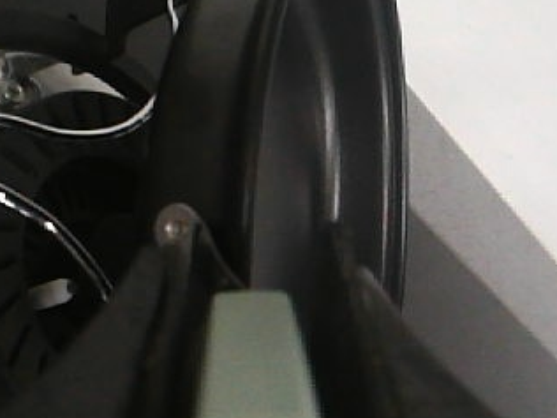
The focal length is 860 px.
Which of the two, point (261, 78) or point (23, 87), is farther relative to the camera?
point (23, 87)

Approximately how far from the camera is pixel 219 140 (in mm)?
146

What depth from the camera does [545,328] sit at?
675 millimetres

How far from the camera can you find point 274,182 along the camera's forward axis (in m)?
0.240

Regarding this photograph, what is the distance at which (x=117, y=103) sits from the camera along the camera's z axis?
28.0 centimetres

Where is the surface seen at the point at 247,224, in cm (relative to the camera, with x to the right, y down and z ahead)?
(-0.5, 0.3, 14.2)

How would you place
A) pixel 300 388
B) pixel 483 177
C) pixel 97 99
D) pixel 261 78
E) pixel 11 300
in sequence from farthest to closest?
1. pixel 483 177
2. pixel 97 99
3. pixel 11 300
4. pixel 261 78
5. pixel 300 388

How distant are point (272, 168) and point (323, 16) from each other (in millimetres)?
53

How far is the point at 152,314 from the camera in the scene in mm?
98

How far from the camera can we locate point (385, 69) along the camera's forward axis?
0.273m

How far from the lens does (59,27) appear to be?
29.1 cm

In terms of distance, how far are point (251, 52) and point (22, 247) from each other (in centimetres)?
10.9

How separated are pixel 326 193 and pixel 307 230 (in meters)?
0.020

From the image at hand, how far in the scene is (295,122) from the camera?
0.258 metres

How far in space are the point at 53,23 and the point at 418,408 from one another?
23.9 cm

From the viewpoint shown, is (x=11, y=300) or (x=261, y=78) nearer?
(x=261, y=78)

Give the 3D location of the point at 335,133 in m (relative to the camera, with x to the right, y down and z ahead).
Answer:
(0.018, -0.024, 0.278)

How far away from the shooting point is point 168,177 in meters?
0.149

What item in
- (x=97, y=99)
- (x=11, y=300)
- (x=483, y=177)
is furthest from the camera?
(x=483, y=177)

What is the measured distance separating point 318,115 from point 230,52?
120 mm

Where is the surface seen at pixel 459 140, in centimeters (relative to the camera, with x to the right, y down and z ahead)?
(13.0, -4.9, 62.1)

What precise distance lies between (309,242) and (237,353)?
16.8 centimetres

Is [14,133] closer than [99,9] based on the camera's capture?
Yes
